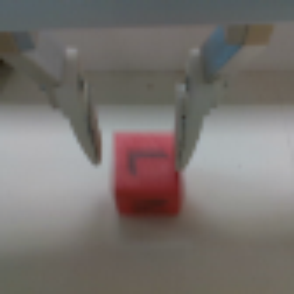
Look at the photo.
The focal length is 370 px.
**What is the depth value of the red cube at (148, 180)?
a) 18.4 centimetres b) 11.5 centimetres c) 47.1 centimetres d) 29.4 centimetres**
a) 18.4 centimetres

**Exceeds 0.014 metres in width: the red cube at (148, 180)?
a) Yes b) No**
a) Yes

